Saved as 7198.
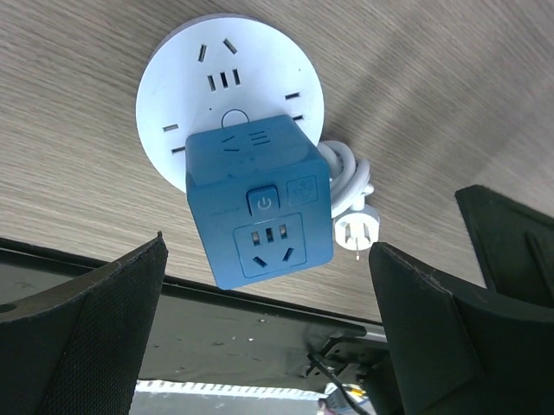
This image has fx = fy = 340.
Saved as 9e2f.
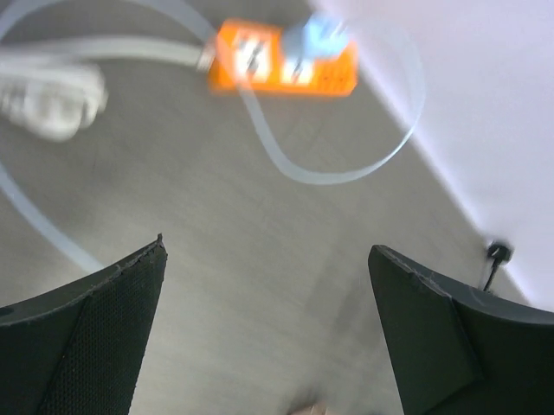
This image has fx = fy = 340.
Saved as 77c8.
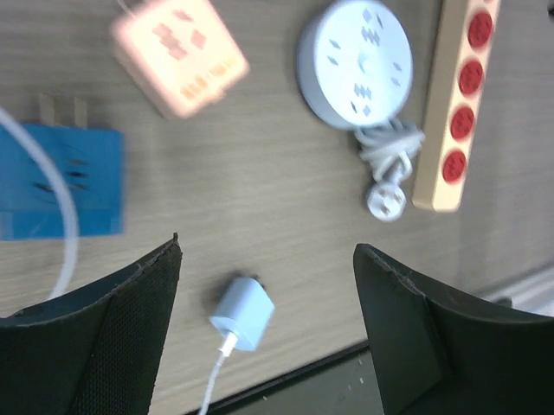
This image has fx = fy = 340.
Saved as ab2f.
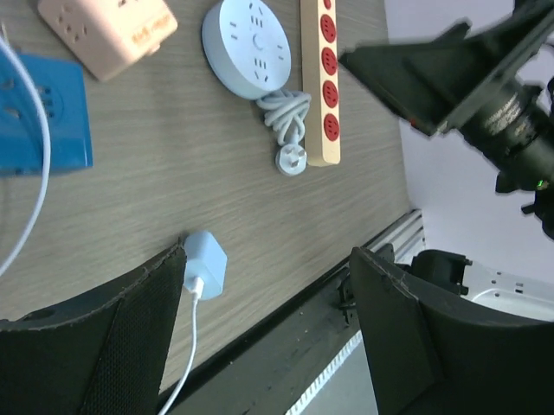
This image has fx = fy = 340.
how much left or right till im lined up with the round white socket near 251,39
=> 2.1 centimeters to the left
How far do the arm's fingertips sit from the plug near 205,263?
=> About 13.8 centimeters
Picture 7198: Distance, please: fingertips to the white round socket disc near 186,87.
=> About 9.1 centimeters
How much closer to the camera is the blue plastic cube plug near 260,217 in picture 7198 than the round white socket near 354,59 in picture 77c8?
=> 12.6 centimeters
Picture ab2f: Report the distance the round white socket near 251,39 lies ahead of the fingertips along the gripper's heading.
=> About 26.6 centimeters
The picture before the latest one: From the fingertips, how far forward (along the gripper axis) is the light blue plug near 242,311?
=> About 2.6 centimeters
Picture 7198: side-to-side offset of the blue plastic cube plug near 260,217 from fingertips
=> 0.4 centimeters to the left
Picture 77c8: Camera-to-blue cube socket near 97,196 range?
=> About 18.2 centimeters
